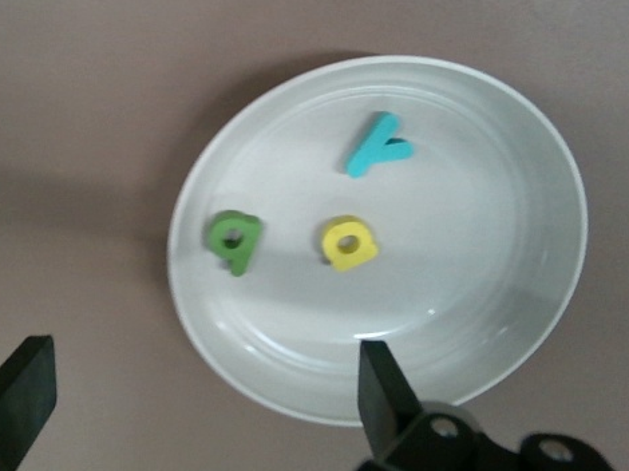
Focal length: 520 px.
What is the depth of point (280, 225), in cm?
26.0
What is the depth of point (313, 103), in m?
0.236
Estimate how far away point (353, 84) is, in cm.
23.1
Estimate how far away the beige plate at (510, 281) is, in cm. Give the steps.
Physical span: about 19.6 cm
Edges: (169, 283), (583, 193)
Span in pixels = sqrt((583 - 169)^2 + (283 - 193)^2) = 424 px
Distance = focal length * physical span / span in pixels = 520 * 19.6 / 424 = 24.0 cm
